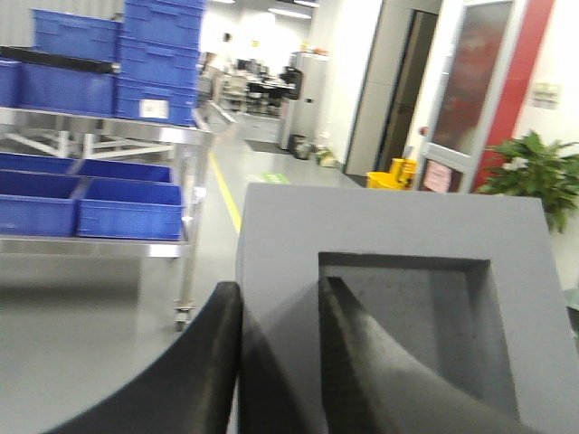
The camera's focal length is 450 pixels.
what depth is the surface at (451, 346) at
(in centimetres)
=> 12.4cm
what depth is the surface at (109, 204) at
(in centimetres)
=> 180.2cm
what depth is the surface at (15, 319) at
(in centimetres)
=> 184.8cm
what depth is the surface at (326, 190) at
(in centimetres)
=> 13.4cm
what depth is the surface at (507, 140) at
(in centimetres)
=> 274.3cm
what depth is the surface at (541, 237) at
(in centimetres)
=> 13.6cm
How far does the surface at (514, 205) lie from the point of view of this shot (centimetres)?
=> 13.9cm
